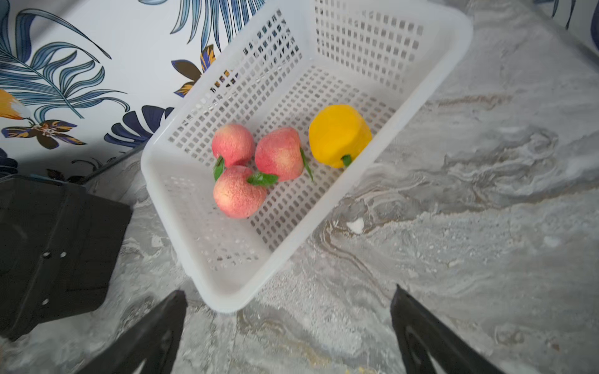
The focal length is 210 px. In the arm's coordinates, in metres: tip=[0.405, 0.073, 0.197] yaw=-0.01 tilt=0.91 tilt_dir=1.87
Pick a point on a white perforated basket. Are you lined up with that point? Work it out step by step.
White perforated basket: at (223, 302)
Going straight down, the gripper lands at: (345, 286)
Offset right in the picture: about -0.093 m
Offset up in the picture: about -0.011 m
Picture right, in the arm's axes = (cos(yaw), sin(yaw)) = (cos(-0.01), sin(-0.01)) = (1.000, -0.010)
Picture up, in the arm's axes = (-sin(yaw), cos(yaw)) = (0.010, 1.000)
Move = offset right * picture right + offset up * picture up = -0.093 * (1.000, -0.010) + (-0.011) * (0.010, 1.000) = (-0.093, -0.010) m
Target = tip + move = (0.405, 0.073) + (-0.093, -0.010) = (0.312, 0.063) m
Distance to move = sqrt((-0.093)^2 + (-0.010)^2) = 0.094 m
Lined up (within 0.02 m)? 0.094 >= 0.02, so no
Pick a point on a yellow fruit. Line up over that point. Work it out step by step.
Yellow fruit: at (338, 134)
Going straight down, the gripper lands at: (345, 286)
Offset right in the picture: about 0.015 m (as if seen from straight overhead; perspective puts the point's pixel left of the landing spot)
Offset up in the picture: about 0.151 m
Picture right, in the arm's axes = (cos(yaw), sin(yaw)) = (cos(-0.01), sin(-0.01)) = (1.000, -0.010)
Picture up, in the arm's axes = (-sin(yaw), cos(yaw)) = (0.010, 1.000)
Move = offset right * picture right + offset up * picture up = 0.015 * (1.000, -0.010) + 0.151 * (0.010, 1.000) = (0.017, 0.151) m
Target = tip + move = (0.405, 0.073) + (0.017, 0.151) = (0.422, 0.224) m
Distance to move = sqrt(0.017^2 + 0.151^2) = 0.152 m
Lined up before moving (within 0.02 m)? 0.152 >= 0.02, so no
